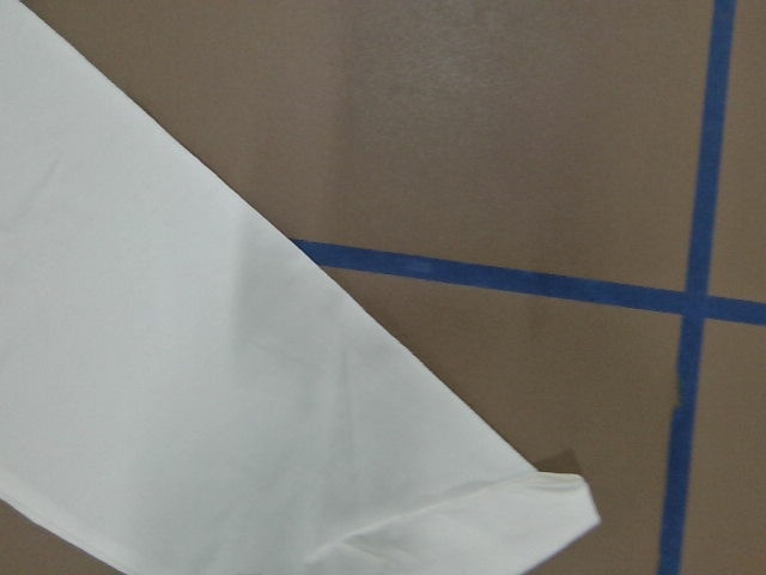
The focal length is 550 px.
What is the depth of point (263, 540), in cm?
23.9
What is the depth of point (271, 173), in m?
0.25
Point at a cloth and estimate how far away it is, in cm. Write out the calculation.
Location: (211, 416)
Edges: (64, 538), (303, 255)
Apparent span = √((303 − 64)² + (538 − 255)²) = 370 px
Physical span ≈ 16.1 cm
Distance from the camera = focal length × physical span ÷ apparent span = 550 × 16.1 ÷ 370 = 23.9 cm
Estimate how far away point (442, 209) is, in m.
0.24
